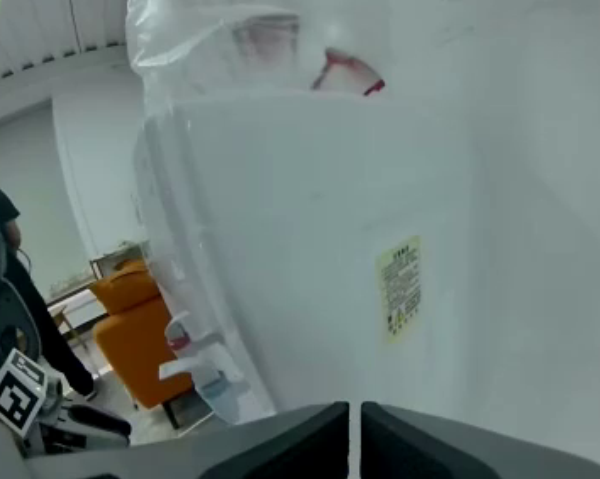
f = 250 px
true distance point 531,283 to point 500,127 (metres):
0.185
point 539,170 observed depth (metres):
0.195
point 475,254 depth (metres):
0.269
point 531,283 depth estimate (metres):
0.220
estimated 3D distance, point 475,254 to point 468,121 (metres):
0.163
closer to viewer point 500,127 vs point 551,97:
point 551,97
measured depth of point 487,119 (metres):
0.231
